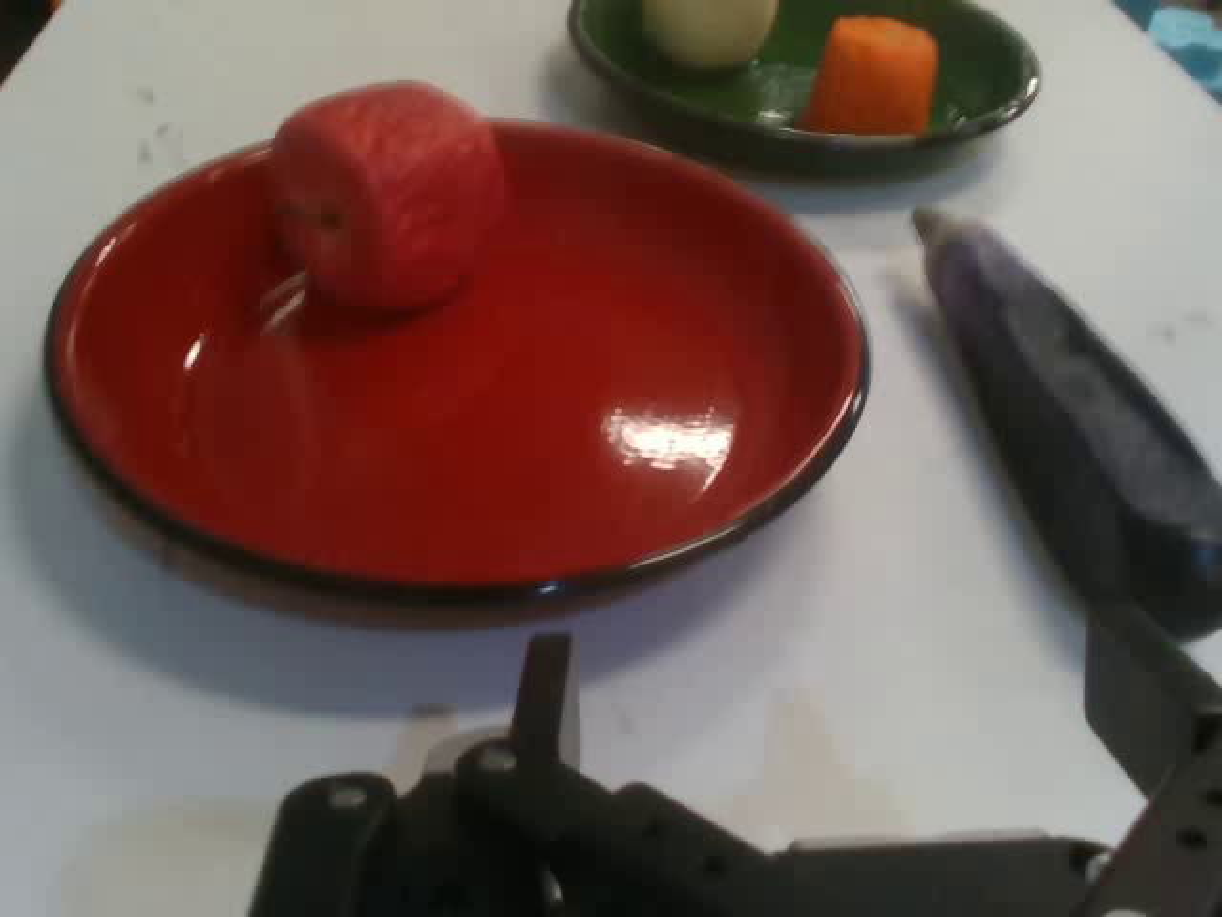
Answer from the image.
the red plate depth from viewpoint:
35.2 cm
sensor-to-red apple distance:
36.5 cm
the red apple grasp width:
7.6 cm
